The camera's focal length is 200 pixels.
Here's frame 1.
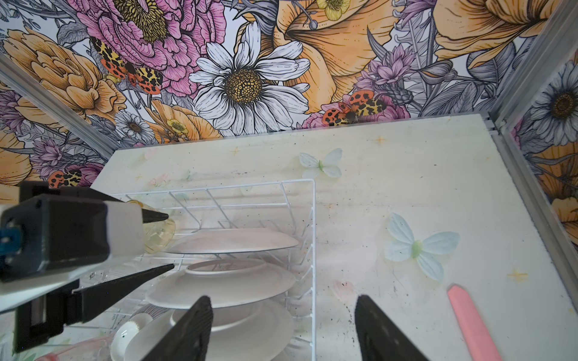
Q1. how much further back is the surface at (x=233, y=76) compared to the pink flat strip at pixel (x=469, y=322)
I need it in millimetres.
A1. 216 mm

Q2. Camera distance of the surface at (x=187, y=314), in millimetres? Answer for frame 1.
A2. 79 mm

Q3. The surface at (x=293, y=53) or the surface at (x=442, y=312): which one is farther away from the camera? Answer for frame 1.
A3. The surface at (x=293, y=53)

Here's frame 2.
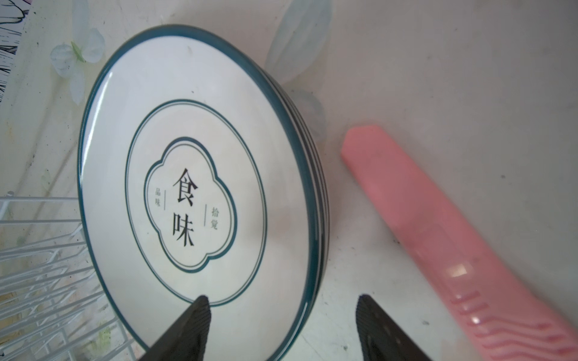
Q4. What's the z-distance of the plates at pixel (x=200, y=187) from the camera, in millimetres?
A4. 132 mm

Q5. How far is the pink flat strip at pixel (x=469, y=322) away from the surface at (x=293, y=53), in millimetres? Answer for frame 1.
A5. 509 mm

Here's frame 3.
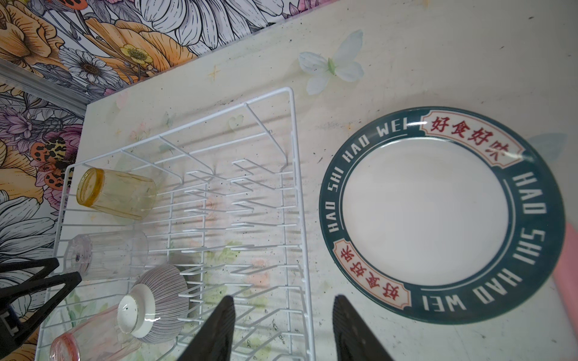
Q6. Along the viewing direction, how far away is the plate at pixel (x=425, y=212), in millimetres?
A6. 221 mm

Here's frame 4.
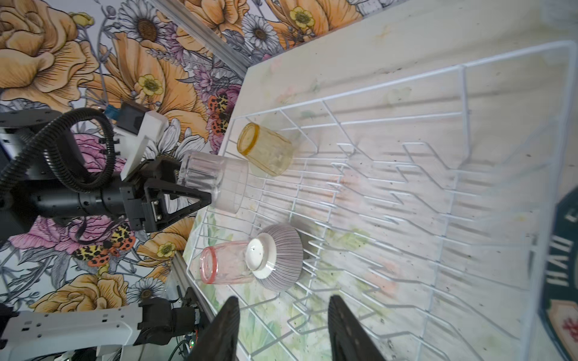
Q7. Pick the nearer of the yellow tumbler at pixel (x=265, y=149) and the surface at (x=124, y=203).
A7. The surface at (x=124, y=203)

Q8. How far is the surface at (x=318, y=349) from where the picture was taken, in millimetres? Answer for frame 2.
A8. 137 mm

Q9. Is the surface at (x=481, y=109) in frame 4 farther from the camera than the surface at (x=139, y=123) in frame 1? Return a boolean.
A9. False

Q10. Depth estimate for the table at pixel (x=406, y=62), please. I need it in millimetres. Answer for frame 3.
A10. 277 mm

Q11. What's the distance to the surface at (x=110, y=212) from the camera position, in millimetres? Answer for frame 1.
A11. 108 mm

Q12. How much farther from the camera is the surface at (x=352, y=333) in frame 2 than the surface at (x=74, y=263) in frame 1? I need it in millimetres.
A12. 35 mm

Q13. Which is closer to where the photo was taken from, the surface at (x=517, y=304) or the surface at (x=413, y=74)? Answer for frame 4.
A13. The surface at (x=517, y=304)

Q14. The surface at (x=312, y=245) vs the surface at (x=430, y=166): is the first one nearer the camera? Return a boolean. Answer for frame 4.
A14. False

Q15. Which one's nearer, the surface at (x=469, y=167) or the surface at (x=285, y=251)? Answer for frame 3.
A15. The surface at (x=469, y=167)

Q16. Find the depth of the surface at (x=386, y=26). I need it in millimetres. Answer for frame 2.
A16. 101 mm

